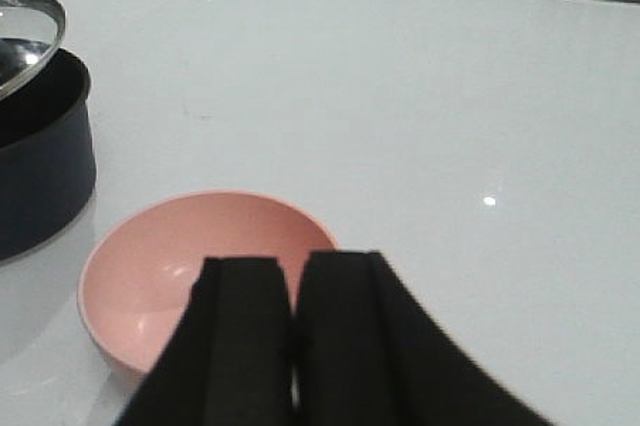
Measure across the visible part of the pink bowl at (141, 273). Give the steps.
Physical size ≈ 13.4 cm
Edge pixels: (84, 319), (304, 214)
Apparent size = √((304 - 84)² + (319 - 214)²) = 244 px
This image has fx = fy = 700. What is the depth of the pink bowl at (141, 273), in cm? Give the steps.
Depth = focal length · physical size / apparent size = 700 · 13.4 / 244 = 38.4 cm
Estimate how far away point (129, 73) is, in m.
0.667
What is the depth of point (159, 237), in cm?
39.7
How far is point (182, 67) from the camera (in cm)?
67.6
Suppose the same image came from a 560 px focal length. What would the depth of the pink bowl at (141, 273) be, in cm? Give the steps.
Depth = focal length · physical size / apparent size = 560 · 13.4 / 244 = 30.8 cm
